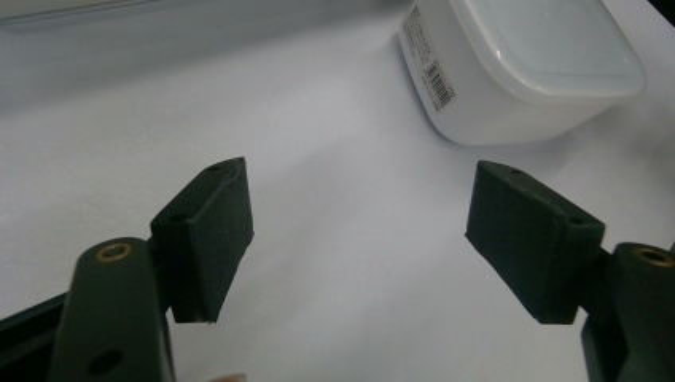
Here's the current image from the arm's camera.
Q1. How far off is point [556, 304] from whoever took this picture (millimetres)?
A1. 79 mm

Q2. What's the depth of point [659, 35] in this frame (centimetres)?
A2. 40.6 cm

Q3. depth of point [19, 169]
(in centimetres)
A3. 13.3 cm

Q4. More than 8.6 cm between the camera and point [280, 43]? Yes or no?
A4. yes

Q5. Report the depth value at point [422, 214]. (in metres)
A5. 0.191 m

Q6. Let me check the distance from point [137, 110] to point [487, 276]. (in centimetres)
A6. 19.7 cm

